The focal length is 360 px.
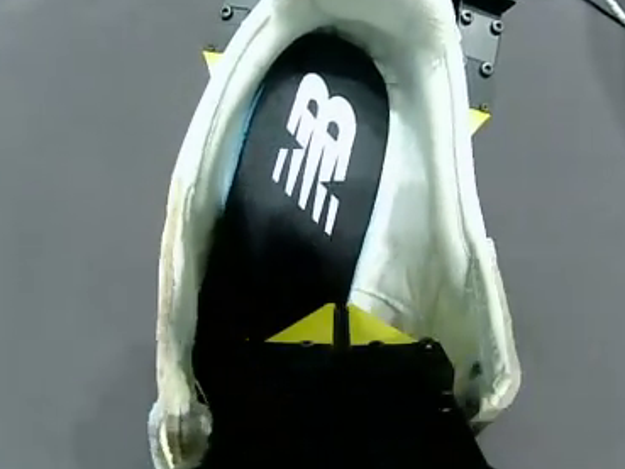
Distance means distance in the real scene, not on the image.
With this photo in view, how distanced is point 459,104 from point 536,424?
20.0 centimetres

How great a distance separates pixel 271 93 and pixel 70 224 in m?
0.146

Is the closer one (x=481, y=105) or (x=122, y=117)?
(x=481, y=105)

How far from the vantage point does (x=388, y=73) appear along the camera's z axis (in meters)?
0.131

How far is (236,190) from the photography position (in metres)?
0.133

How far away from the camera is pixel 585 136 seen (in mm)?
182

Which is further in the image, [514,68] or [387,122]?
[514,68]

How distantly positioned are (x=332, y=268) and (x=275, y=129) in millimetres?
58

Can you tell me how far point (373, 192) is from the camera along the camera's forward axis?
5.52 inches

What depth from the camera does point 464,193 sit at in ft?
0.294

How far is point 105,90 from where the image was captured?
183 millimetres

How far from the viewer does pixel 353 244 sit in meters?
0.140

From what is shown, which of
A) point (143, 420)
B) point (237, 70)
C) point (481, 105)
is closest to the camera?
point (237, 70)

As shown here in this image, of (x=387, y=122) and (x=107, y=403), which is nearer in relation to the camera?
(x=387, y=122)

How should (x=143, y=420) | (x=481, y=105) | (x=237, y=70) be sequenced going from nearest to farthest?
(x=237, y=70)
(x=481, y=105)
(x=143, y=420)

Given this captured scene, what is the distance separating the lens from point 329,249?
139mm

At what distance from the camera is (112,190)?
0.587 feet

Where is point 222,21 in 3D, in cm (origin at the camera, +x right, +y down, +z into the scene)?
(-4.1, -8.7, 12.9)

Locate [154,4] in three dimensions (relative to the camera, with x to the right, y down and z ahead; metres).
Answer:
(-0.113, -0.147, 0.188)

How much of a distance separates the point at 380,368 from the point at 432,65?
0.087 meters

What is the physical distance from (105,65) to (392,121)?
0.603 ft

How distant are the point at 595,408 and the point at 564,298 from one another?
9.5 centimetres

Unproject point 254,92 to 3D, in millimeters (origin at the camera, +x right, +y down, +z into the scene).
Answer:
(-20, -47, 114)
